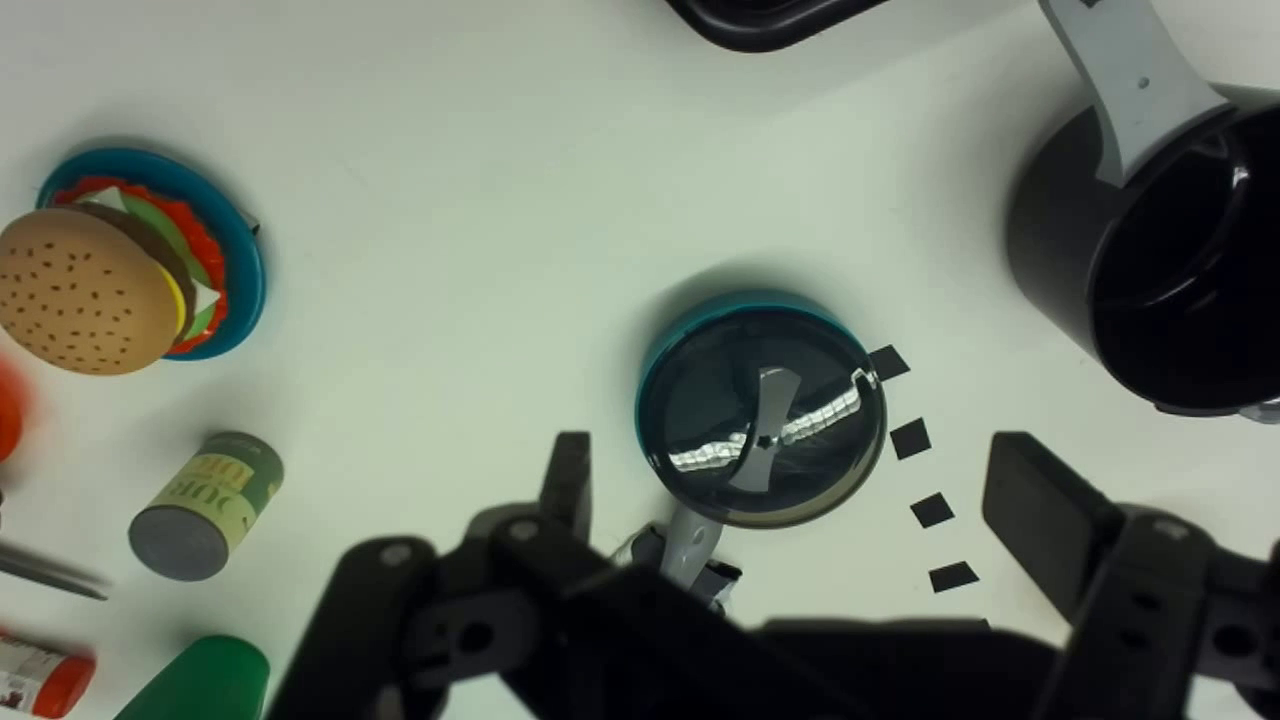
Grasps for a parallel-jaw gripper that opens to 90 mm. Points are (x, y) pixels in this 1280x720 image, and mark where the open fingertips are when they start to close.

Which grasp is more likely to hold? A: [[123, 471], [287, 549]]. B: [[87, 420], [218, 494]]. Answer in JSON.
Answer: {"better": "A", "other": "finger_hits_object"}

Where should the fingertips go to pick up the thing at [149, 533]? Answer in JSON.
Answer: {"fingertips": [[149, 467], [270, 539]]}

